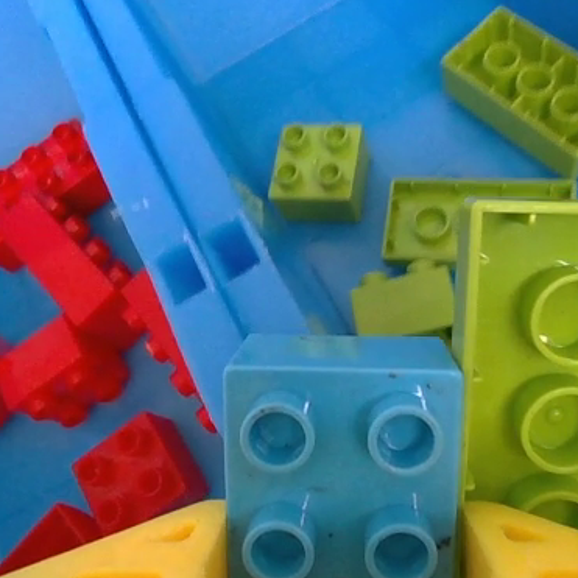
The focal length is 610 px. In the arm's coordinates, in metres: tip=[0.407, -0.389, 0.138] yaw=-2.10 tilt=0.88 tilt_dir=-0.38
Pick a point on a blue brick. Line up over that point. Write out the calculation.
Blue brick: pixel (343, 430)
Going straight down, the gripper lands at: (348, 535)
Offset right in the picture ≈ 0.003 m
Offset up in the picture ≈ 0.012 m
Picture right, in the arm's axes = (cos(yaw), sin(yaw)) = (cos(-2.10), sin(-2.10)) = (-0.505, -0.863)
Picture up, in the arm's axes = (-sin(yaw), cos(yaw)) = (0.863, -0.505)
Move = offset right × picture right + offset up × picture up = 0.003 × (-0.505, -0.863) + 0.012 × (0.863, -0.505) = (0.009, -0.009) m
Target = tip + move = (0.407, -0.389) + (0.009, -0.009) = (0.416, -0.398) m
Length of the move = √(0.009² + (-0.009)²) = 0.013 m
Already lined up (within 0.02 m)? 0.013 < 0.02, so yes
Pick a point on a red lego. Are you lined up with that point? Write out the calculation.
Red lego: pixel (139, 474)
Going straight down, the gripper lands at: (348, 535)
Offset right in the picture ≈ -0.085 m
Offset up in the picture ≈ 0.024 m
Picture right, in the arm's axes = (cos(yaw), sin(yaw)) = (cos(-2.10), sin(-2.10)) = (-0.505, -0.863)
Picture up, in the arm's axes = (-sin(yaw), cos(yaw)) = (0.863, -0.505)
Move = offset right × picture right + offset up × picture up = -0.085 × (-0.505, -0.863) + 0.024 × (0.863, -0.505) = (0.064, 0.061) m
Target = tip + move = (0.407, -0.389) + (0.064, 0.061) = (0.471, -0.328) m
Length of the move = √(0.064² + 0.061²) = 0.088 m
Lined up (within 0.02 m)? 0.088 ≥ 0.02, so no
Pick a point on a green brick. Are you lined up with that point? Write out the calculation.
Green brick: pixel (561, 106)
Going straight down, the gripper lands at: (348, 535)
Offset right in the picture ≈ 0.063 m
Offset up in the picture ≈ 0.144 m
Picture right, in the arm's axes = (cos(yaw), sin(yaw)) = (cos(-2.10), sin(-2.10)) = (-0.505, -0.863)
Picture up, in the arm's axes = (-sin(yaw), cos(yaw)) = (0.863, -0.505)
Move = offset right × picture right + offset up × picture up = 0.063 × (-0.505, -0.863) + 0.144 × (0.863, -0.505) = (0.092, -0.127) m
Target = tip + move = (0.407, -0.389) + (0.092, -0.127) = (0.499, -0.516) m
Length of the move = √(0.092² + (-0.127)²) = 0.157 m
Lined up (within 0.02 m)? 0.157 ≥ 0.02, so no
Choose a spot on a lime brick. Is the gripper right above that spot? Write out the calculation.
Lime brick: pixel (422, 212)
Going straight down, the gripper lands at: (348, 535)
Offset right in the picture ≈ 0.012 m
Offset up in the picture ≈ 0.111 m
Picture right, in the arm's axes = (cos(yaw), sin(yaw)) = (cos(-2.10), sin(-2.10)) = (-0.505, -0.863)
Picture up, in the arm's axes = (-sin(yaw), cos(yaw)) = (0.863, -0.505)
Move = offset right × picture right + offset up × picture up = 0.012 × (-0.505, -0.863) + 0.111 × (0.863, -0.505) = (0.090, -0.066) m
Target = tip + move = (0.407, -0.389) + (0.090, -0.066) = (0.497, -0.455) m
Length of the move = √(0.090² + (-0.066)²) = 0.112 m
Lined up (within 0.02 m)? 0.112 ≥ 0.02, so no
